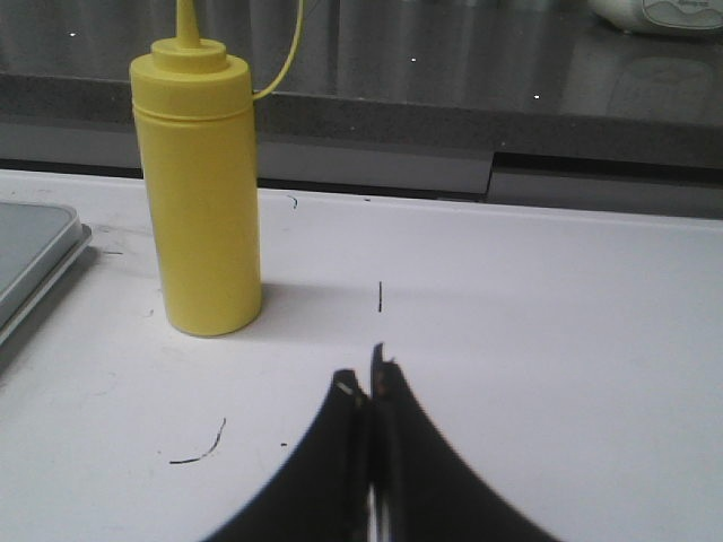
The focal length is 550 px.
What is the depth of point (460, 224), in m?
0.509
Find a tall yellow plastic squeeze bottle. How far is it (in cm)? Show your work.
Position in the image: (192, 89)
Endpoints: (145, 172), (256, 162)
Size in pixels = √((256 - 145)² + (172 - 162)²) = 111 px
Actual size ≈ 5.9 cm
Distance = focal length · actual size / size in pixels = 550 · 5.9 / 111 = 29.2 cm
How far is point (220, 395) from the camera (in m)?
0.315
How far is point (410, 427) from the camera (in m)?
0.087
